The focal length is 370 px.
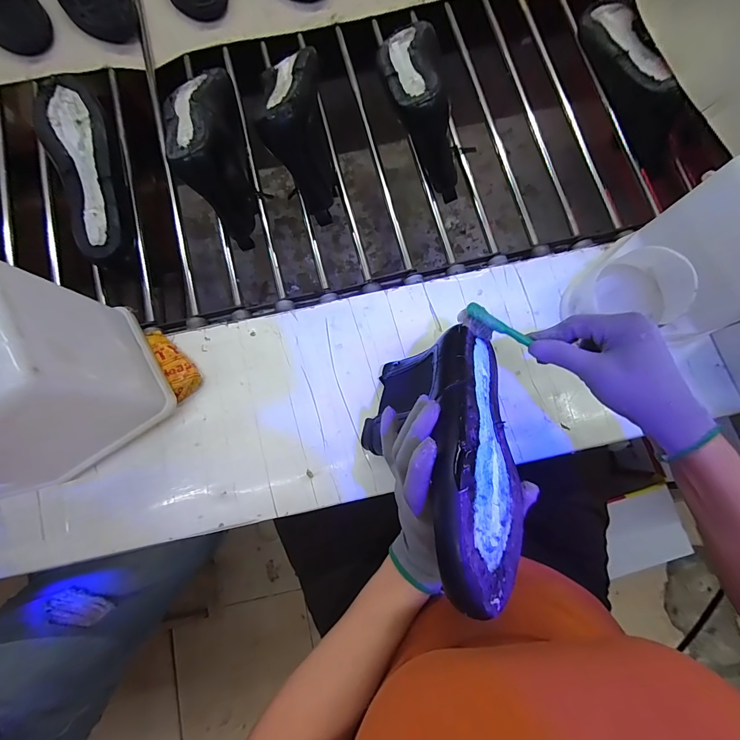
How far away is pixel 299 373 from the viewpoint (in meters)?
0.43

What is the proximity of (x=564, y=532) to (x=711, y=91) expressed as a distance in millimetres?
539

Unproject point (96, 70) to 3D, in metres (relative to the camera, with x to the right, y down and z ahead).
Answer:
(-0.414, -0.453, 0.556)

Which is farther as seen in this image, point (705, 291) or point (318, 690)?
point (705, 291)

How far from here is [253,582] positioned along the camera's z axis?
3.647 feet

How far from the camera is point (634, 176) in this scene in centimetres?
51.6

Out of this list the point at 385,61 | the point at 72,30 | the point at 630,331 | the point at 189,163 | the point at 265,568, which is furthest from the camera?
the point at 265,568

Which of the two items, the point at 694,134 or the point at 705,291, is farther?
the point at 694,134

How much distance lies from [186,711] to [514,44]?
1.72 metres

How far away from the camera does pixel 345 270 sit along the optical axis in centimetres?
65.4

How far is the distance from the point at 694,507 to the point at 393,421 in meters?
0.25

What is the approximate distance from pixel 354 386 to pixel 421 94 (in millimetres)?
346

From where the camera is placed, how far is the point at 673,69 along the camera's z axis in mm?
433

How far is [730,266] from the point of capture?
334 millimetres

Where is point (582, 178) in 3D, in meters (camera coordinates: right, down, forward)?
(0.304, -0.274, 0.526)

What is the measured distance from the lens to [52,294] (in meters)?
0.32

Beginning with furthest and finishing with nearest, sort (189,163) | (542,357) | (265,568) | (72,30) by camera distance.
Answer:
(265,568) > (72,30) > (189,163) > (542,357)

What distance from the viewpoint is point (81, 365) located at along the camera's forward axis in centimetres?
30.7

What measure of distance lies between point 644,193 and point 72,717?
1034 millimetres

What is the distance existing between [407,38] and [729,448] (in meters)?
0.59

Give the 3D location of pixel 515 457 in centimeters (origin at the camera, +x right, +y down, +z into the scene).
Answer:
(16.3, 9.8, 41.0)

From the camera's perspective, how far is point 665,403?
26.8cm
